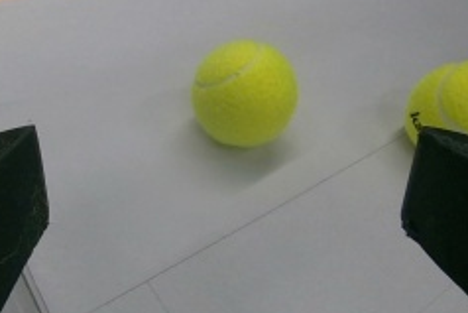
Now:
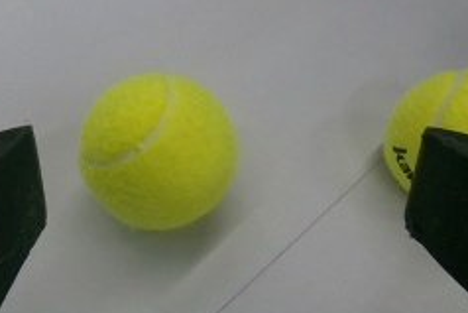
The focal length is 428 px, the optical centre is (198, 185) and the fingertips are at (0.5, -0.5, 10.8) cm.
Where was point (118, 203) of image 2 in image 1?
[220, 111]
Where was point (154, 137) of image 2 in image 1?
[248, 68]
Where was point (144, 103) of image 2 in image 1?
[243, 50]
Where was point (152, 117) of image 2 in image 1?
[248, 57]
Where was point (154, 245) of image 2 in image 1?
[231, 163]
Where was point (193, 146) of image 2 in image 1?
[273, 77]
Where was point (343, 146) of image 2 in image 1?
[373, 124]
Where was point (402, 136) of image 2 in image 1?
[416, 104]
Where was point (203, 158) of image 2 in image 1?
[278, 86]
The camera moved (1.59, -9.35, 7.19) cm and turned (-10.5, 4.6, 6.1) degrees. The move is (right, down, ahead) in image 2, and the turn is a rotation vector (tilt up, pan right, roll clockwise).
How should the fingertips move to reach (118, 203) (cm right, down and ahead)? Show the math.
In image 1: (220, 111)
Lens distortion: small
Corrected for the turn = (220, 111) rotated by (10.5, -4.6, -6.1) degrees = (173, 27)
Shift in y = 27 − 203 = -176 px
Pixels from centre = 27 − 185 = -158 px
Depth = (focal length × move down − pixels from centre × move ahead) / shift = (428 × (-9.35) − (-158) × 7.19) / (-176) = (-4001.8 − (-1136.02)) / (-176) = -2865.78 / (-176) = 16.3 cm
Right of the camera = (x − centre x) × depth / focal length = (118 − 198) × 16.3 / 428 = -3.0 cm
Down from the camera = (y − centre y) × depth / focal length = (203 − 185) × 16.3 / 428 = 0.7 cm
Offset = (right, down, depth) − fingertips = (-3.0, 0.7, 16.3) − (0.5, -0.5, 10.8) = (-3.5, 1.2, 5.5) cm
Is that point where the fingertips would close? no
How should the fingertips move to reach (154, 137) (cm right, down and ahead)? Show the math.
In image 1: (248, 68)
Lens distortion: small
Corrected for the turn = (248, 68) rotated by (10.5, -4.6, -6.1) degrees = (198, -24)
Shift in y = -24 − 137 = -161 px
Pixels from centre = -24 − 185 = -209 px
Depth = (focal length × move down − pixels from centre × move ahead) / shift = (428 × (-9.35) − (-209) × 7.19) / (-161) = (-4001.8 − (-1502.71)) / (-161) = -2499.09 / (-161) = 15.5 cm
Right of the camera = (x − centre x) × depth / focal length = (154 − 198) × 15.5 / 428 = -1.6 cm
Down from the camera = (y − centre y) × depth / focal length = (137 − 185) × 15.5 / 428 = -1.7 cm
Offset = (right, down, depth) − fingertips = (-1.6, -1.7, 15.5) − (0.5, -0.5, 10.8) = (-2.1, -1.2, 4.7) cm
Is that point where the fingertips would close? no
